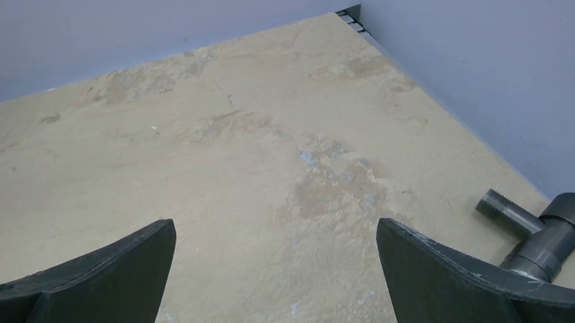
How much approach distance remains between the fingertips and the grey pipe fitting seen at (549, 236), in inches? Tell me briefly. Looks like 1.5 inches.
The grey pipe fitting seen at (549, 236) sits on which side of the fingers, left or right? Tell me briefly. Going by the photo, right.
